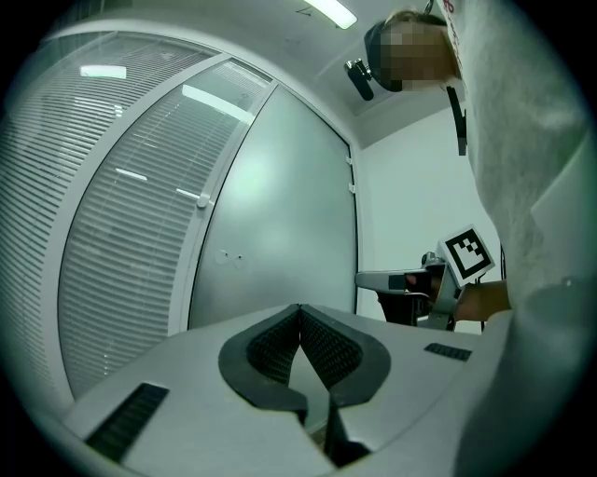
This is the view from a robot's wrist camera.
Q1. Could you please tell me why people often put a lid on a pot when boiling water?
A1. A lid keeps the heat in, so the water boils faster.

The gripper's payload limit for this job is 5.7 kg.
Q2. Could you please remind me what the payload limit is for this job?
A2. The payload limit for this job is 5.7 kg.

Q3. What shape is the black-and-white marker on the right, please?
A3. Square

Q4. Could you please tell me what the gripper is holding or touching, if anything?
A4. The gripper does not appear to be holding anything.

Q5. What is the range offset of pixel column 347, row 260 behind pixel column 185, row 272? A rough figure will do.
A5. About 504 millimeters

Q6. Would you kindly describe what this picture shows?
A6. A fisheye view from a gripper with dark jaws shows a room with glass panels and blinds, a frosted door, and a person on the right wearing a head-mounted device with their face blurred.

Q7. Along the viewing direction, how far away is the door at column 280, row 213? A rough figure will do.
A7. About 583 millimeters

Q8. Which is nearer to the camera, would you say: pixel column 242, row 288 or pixel column 409, row 156?
A8. Pixel column 242, row 288

Q9. Is it pixel column 182, row 190 or pixel column 322, row 211 that's closer to the camera?
A9. Pixel column 182, row 190

